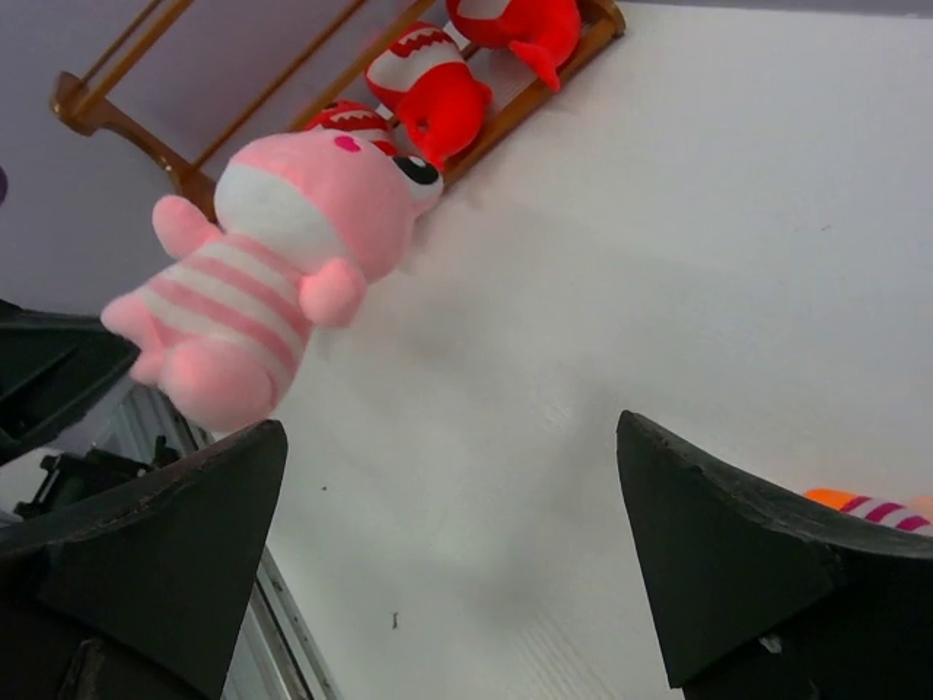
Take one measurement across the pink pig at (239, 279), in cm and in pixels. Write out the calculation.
True size ≈ 16.2 cm
Opposite edges: (152, 384), (357, 138)
Size in the image = √((357 − 152)² + (384 − 138)²) = 320 px
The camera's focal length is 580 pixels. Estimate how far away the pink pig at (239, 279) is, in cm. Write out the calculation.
Depth = focal length × true size / size in the image = 580 × 16.2 / 320 = 29.4 cm
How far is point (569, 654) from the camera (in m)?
0.375
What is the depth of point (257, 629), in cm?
52.6
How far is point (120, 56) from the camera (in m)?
0.582
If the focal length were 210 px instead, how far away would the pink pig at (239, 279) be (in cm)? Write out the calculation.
Depth = focal length × true size / size in the image = 210 × 16.2 / 320 = 10.6 cm
